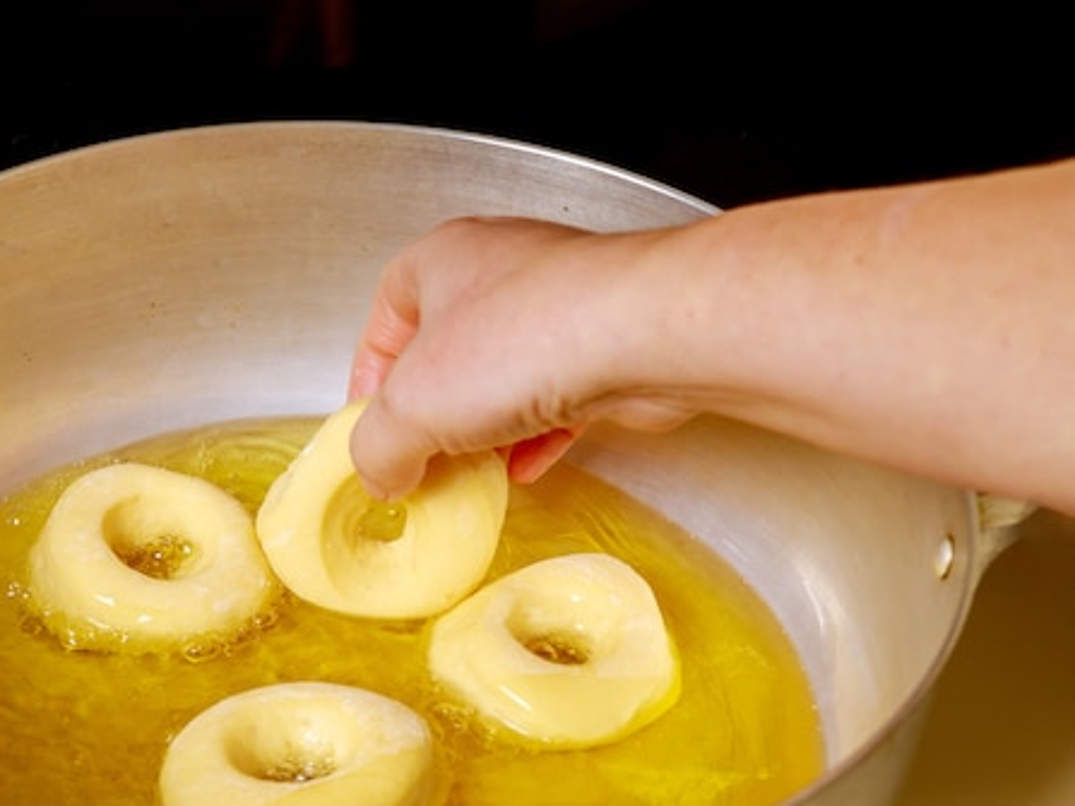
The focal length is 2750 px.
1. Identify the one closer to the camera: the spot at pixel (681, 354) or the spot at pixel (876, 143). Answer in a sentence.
Of the spot at pixel (681, 354) and the spot at pixel (876, 143), the camera is closer to the spot at pixel (681, 354).
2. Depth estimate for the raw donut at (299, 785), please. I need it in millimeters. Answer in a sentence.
From where the picture was taken, the raw donut at (299, 785) is about 808 mm away.
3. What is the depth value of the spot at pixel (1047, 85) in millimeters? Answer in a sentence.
The spot at pixel (1047, 85) sits 988 mm from the camera.
